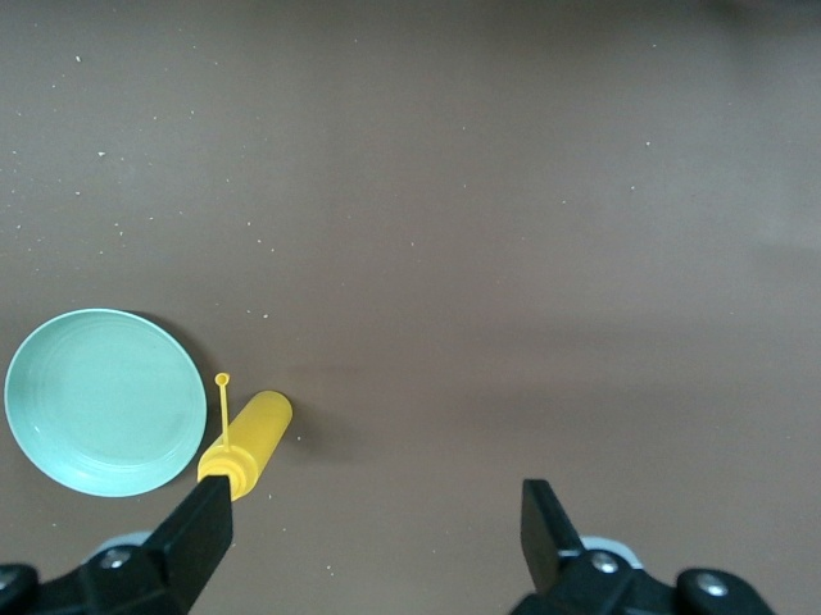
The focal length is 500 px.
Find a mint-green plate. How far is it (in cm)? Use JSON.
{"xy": [107, 393], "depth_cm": 51.6}
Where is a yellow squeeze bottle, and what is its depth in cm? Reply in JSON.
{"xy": [240, 454], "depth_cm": 38.6}
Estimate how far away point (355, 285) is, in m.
0.51
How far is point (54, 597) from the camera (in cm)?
10.1
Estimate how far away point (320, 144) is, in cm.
48.9
